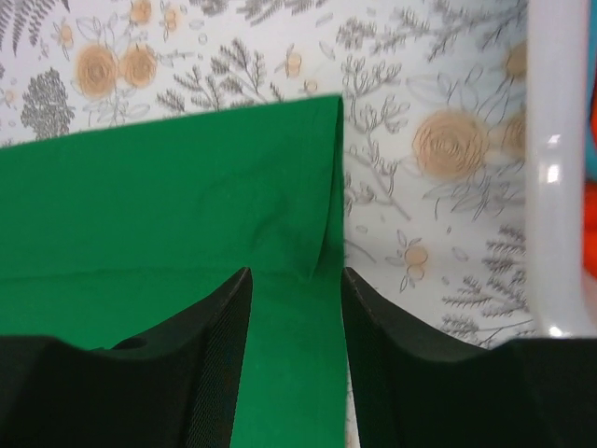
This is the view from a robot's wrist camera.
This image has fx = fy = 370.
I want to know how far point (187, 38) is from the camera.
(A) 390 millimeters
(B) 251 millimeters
B
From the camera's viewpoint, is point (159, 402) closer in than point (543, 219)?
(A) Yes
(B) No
A
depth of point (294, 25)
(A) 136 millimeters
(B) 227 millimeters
B
